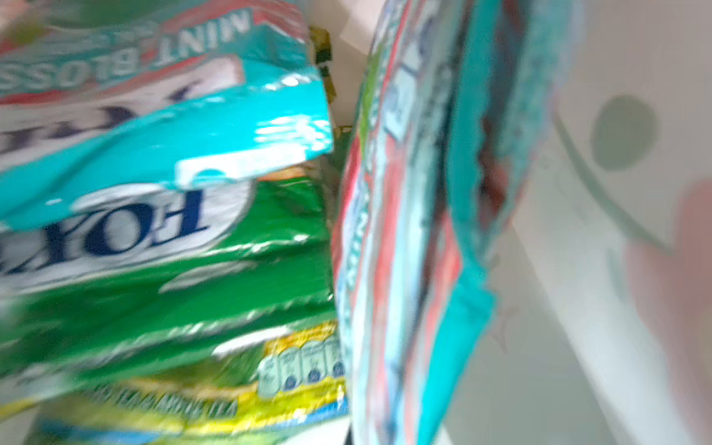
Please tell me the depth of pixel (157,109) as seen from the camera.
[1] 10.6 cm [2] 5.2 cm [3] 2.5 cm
1
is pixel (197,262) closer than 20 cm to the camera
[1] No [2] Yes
2
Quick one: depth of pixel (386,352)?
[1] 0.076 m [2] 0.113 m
1
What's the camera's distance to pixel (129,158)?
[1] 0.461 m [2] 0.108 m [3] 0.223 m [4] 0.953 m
2
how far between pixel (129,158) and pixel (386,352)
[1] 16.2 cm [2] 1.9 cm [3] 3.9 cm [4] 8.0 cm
4
